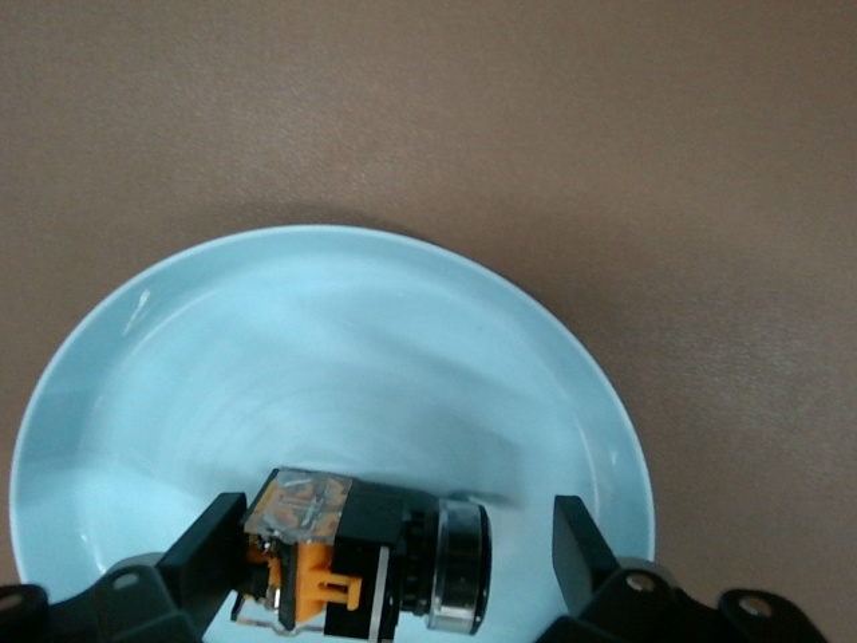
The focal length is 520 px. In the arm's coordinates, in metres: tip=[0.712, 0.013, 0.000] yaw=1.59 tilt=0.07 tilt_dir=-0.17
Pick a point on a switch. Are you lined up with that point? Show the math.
Switch: at (362, 551)
Going straight down, the gripper lands at: (400, 523)
Error right in the image ≈ -0.008 m
Error up in the image ≈ 0.009 m, ignoring height (the point only appears below the landing spot because of the viewpoint)
Image right, in the arm's axes = (cos(yaw), sin(yaw)) = (cos(1.59), sin(1.59)) = (-0.019, 1.000)
Image up, in the arm's axes = (-sin(yaw), cos(yaw)) = (-1.000, -0.019)
Move = error right × image right + error up × image up = -0.008 × (-0.019, 1.000) + 0.009 × (-1.000, -0.019) = (-0.009, -0.008) m
Target = tip + move = (0.712, 0.013) + (-0.009, -0.008) = (0.703, 0.005) m
Length of the move = √((-0.009)² + (-0.008)²) = 0.012 m
Lined up (within 0.02 m)? 0.012 < 0.02, so yes
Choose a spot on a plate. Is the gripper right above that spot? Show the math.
Plate: at (336, 335)
Going straight down, the gripper lands at: (400, 523)
Error right in the image ≈ -0.017 m
Error up in the image ≈ 0.061 m
Image right, in the arm's axes = (cos(yaw), sin(yaw)) = (cos(1.59), sin(1.59)) = (-0.019, 1.000)
Image up, in the arm's axes = (-sin(yaw), cos(yaw)) = (-1.000, -0.019)
Move = error right × image right + error up × image up = -0.017 × (-0.019, 1.000) + 0.061 × (-1.000, -0.019) = (-0.061, -0.018) m
Target = tip + move = (0.712, 0.013) + (-0.061, -0.018) = (0.651, -0.005) m
Length of the move = √((-0.061)² + (-0.018)²) = 0.064 m
Lined up (within 0.02 m)? 0.064 ≥ 0.02, so no
